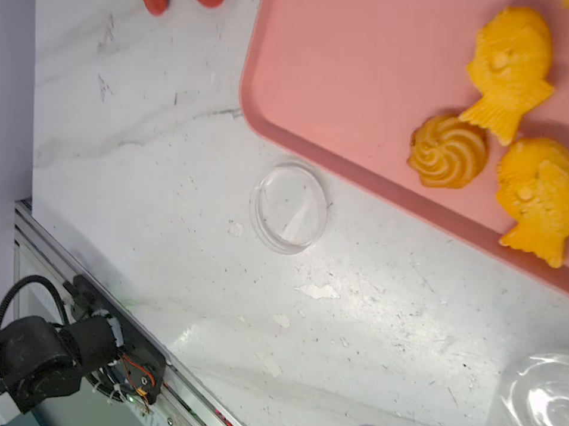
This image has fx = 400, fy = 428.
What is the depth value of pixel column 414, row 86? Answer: 26.7cm
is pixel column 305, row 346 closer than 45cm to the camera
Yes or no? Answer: yes
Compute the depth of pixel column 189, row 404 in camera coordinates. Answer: 44.7cm
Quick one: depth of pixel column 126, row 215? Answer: 45.8cm
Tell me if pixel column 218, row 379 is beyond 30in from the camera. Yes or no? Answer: no
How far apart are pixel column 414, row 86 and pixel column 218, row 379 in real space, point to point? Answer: 31.2cm
